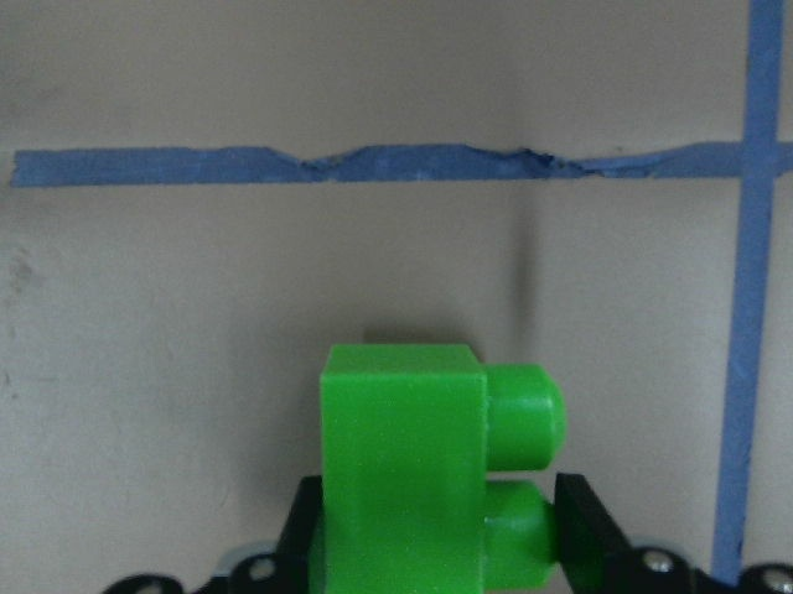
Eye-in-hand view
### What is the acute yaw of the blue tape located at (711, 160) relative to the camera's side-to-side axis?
1°

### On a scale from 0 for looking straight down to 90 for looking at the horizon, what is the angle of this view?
8°

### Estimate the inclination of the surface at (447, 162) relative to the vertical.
90°

